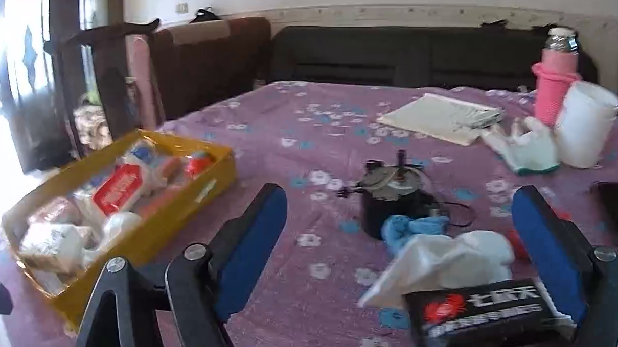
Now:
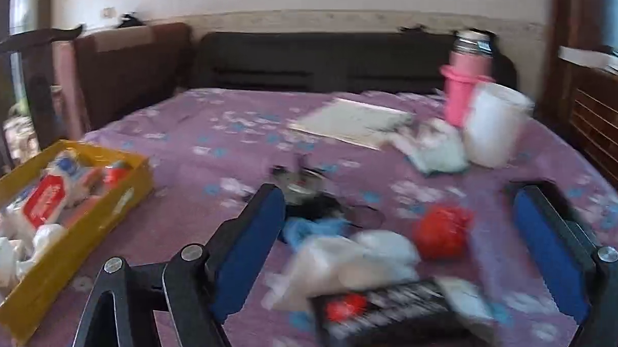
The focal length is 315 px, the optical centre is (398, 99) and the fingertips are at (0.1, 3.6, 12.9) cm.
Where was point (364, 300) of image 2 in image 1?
[463, 300]
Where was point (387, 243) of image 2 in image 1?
[486, 242]
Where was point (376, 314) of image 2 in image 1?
[474, 314]
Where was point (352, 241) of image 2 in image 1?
[454, 239]
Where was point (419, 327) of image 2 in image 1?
[515, 328]
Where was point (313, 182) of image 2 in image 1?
[409, 178]
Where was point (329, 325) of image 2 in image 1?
[426, 324]
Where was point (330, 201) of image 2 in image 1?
[426, 198]
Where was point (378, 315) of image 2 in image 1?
[475, 315]
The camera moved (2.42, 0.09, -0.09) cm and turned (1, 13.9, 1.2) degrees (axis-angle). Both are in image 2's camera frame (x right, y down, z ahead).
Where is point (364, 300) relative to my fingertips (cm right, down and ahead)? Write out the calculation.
Same point in image 1: (463, 300)
Lens distortion: too large to triangulate
Depth by eye ≈ 16.9 cm
Right of the camera ≈ -2.2 cm
Down from the camera ≈ 12.7 cm
Offset = (right, down, depth) - fingertips = (-2.2, 12.7, 16.9) - (0.1, 3.6, 12.9) = (-2.3, 9.1, 4.0) cm
Between the fingers? no
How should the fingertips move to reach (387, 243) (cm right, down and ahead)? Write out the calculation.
Same point in image 1: (486, 242)
Lens distortion: too large to triangulate
Depth by eye ≈ 21.6 cm
Right of the camera ≈ -0.9 cm
Down from the camera ≈ 10.6 cm
Offset = (right, down, depth) - fingertips = (-0.9, 10.6, 21.6) - (0.1, 3.6, 12.9) = (-1.0, 7.0, 8.7) cm
Between the fingers? no
